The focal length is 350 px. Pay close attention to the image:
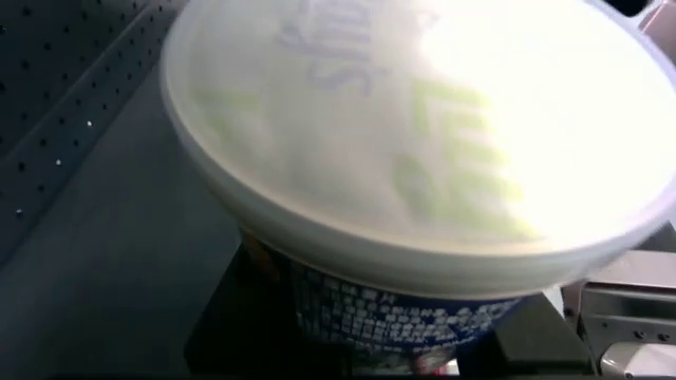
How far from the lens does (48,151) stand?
263 mm

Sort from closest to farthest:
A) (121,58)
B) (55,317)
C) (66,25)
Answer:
(55,317), (66,25), (121,58)

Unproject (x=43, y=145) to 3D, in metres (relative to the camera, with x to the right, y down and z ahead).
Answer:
(-0.224, -0.040, 0.261)

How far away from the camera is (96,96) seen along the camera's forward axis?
314mm

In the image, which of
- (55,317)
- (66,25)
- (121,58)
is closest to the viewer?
(55,317)

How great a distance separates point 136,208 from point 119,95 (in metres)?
0.151

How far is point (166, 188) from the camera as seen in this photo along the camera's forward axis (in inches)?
10.96

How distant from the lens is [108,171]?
28.9cm

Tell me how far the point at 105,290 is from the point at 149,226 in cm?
5.2

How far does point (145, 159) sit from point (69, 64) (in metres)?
0.096

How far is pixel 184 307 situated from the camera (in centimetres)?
22.1

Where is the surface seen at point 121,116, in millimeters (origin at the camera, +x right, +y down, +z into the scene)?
(-212, -80, 338)

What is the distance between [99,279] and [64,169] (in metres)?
0.112

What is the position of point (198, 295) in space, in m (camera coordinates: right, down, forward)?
(-0.092, 0.064, 0.226)

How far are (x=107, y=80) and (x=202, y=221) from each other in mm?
187

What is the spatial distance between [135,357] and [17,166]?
6.31 inches

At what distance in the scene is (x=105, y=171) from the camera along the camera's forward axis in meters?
0.289

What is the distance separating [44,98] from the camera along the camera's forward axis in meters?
0.261

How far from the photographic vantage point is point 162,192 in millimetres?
275

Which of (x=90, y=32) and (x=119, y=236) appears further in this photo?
(x=90, y=32)

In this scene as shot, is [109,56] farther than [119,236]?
Yes

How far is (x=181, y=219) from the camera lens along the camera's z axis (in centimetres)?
26.0

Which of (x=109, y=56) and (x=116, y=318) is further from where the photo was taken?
(x=109, y=56)
